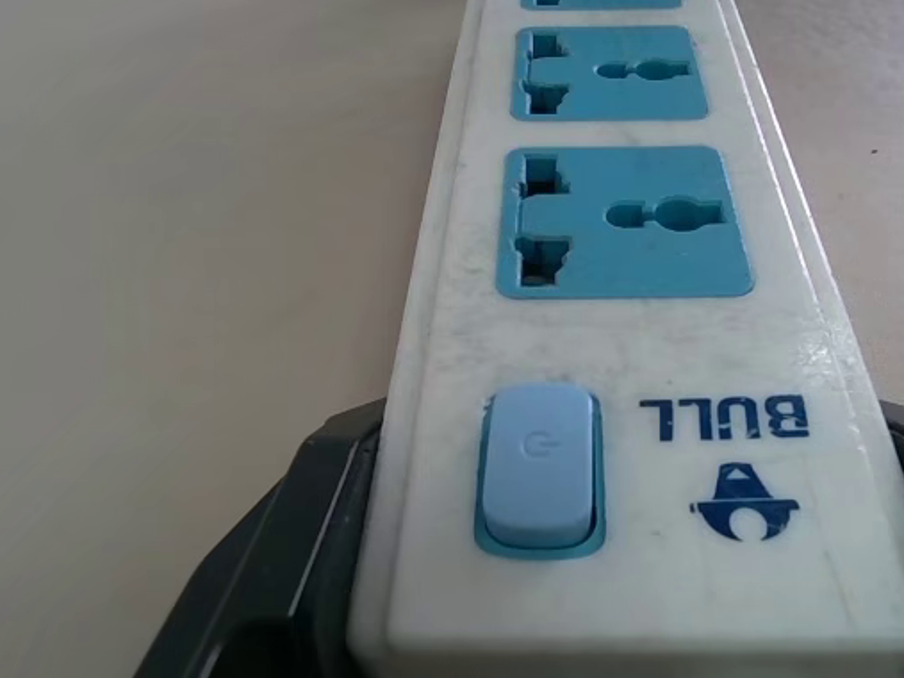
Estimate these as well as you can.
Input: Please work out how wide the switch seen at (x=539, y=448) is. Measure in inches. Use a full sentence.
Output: The switch seen at (x=539, y=448) has a width of 0.4 inches.
